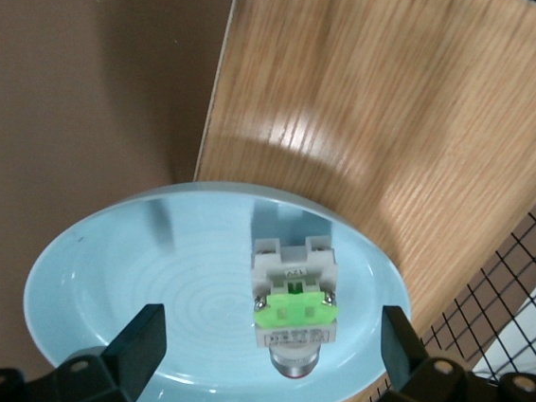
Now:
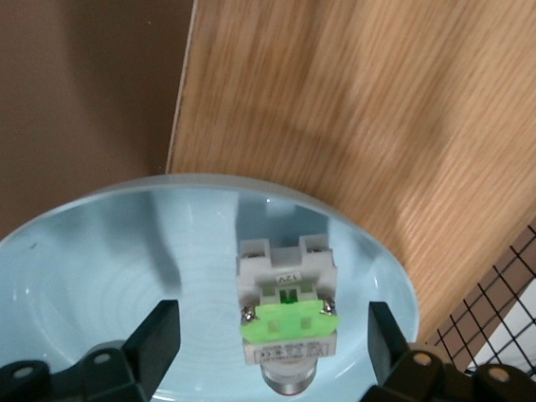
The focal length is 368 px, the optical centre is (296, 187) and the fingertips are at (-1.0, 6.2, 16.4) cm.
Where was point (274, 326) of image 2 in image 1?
[282, 313]
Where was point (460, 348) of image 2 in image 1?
[450, 344]
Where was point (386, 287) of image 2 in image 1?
[382, 283]
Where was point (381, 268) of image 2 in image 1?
[377, 267]
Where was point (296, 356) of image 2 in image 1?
[301, 342]
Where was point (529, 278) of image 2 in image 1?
[511, 280]
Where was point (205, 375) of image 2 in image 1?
[221, 360]
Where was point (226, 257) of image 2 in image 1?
[243, 254]
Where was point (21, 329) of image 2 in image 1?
[64, 311]
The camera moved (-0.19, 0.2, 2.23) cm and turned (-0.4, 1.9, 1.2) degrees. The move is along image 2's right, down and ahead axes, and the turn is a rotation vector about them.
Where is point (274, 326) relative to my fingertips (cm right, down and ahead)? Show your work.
Match in image 1: (282, 313)
Lens distortion: small, but the shift is too small to rely on once the turn is undone
Estimated depth ≈ 13.4 cm
Right of the camera = (x - centre x) · depth / focal length = (274 - 296) · 13.4 / 368 = -0.8 cm
Down from the camera = (y - centre y) · depth / focal length = (326 - 187) · 13.4 / 368 = 5.1 cm
Offset = (right, down, depth) - fingertips = (-0.8, 5.1, 13.4) - (-1.0, 6.2, 16.4) = (0.2, -1.1, -3.0) cm
Is that point where the fingertips would close? maybe
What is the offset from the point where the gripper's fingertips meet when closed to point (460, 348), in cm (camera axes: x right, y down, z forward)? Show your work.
Match in image 1: (450, 344)
Lens distortion: small
Corrected for the turn = (450, 344) rotated by (0.4, -1.9, -1.2) degrees = (439, 336)
Parallax in x = 439 - 460 = -21 px
Pixels from centre = 439 - 296 = 143 px
Depth = (focal length · move right - pixels from centre · move ahead) / parallax = (368 · (-0.19) - 143 · 2.23) / (-21) = (-69.92 - 318.89) / (-21) = -388.81 / (-21) = 18.5 cm
Right of the camera = (x - centre x) · depth / focal length = (460 - 296) · 18.5 / 368 = 8.2 cm
Down from the camera = (y - centre y) · depth / focal length = (348 - 187) · 18.5 / 368 = 8.1 cm
Offset = (right, down, depth) - fingertips = (8.2, 8.1, 18.5) - (-1.0, 6.2, 16.4) = (9.2, 1.9, 2.1) cm
Is that point where the fingertips would close? no
